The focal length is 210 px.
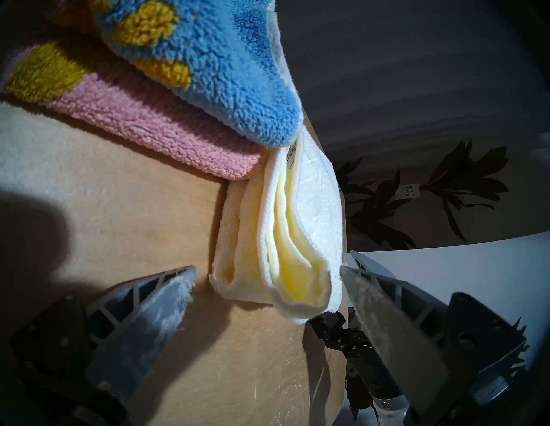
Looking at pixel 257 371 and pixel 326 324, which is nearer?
pixel 257 371

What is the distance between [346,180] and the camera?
121.9cm

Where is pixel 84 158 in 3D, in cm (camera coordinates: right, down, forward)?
(-7.8, -2.2, 7.4)

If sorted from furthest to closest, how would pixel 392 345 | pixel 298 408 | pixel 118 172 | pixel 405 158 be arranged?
pixel 405 158
pixel 298 408
pixel 118 172
pixel 392 345

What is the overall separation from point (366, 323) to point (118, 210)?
0.121m

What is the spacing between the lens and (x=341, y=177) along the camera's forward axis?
121.4 centimetres

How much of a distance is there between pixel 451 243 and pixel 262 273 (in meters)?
1.307

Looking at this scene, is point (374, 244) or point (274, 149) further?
point (374, 244)

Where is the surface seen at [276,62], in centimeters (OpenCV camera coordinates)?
(0.3, -8.1, 10.5)

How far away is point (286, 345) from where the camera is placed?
8.38 inches

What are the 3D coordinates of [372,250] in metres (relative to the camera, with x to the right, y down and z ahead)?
(0.567, 0.218, 1.146)

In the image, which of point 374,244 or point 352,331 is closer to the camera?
point 352,331

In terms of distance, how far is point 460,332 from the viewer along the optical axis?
0.149 feet

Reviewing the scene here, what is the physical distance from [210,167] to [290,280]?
7.8cm

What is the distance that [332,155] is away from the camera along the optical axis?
4.021ft

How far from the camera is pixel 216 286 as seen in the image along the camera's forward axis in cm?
12.9

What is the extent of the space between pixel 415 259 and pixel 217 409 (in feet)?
2.642

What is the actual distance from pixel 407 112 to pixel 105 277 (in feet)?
3.866

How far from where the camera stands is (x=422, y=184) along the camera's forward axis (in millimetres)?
1035

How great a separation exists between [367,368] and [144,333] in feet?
0.823

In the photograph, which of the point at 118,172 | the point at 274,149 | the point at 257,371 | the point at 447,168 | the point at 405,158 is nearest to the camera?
the point at 118,172

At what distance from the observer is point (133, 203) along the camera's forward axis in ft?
0.307

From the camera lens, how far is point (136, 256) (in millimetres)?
92
